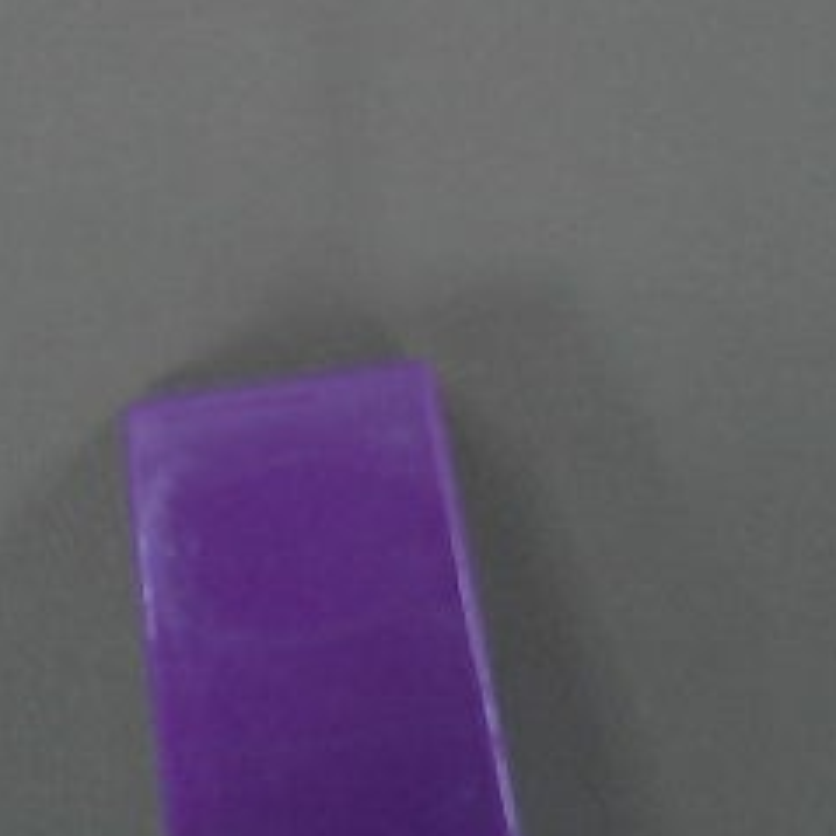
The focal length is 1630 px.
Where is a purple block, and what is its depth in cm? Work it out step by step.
Position in the image: (334, 753)
Edges: (161, 751), (494, 707)
Size in pixels = sqrt((494 - 161)**2 + (751 - 707)**2) = 336 px
True size ~ 3.2 cm
Distance = focal length * true size / size in pixels = 1630 * 3.2 / 336 = 15.5 cm
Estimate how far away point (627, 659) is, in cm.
18.2
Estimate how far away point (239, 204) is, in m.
0.183
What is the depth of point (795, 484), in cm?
18.3
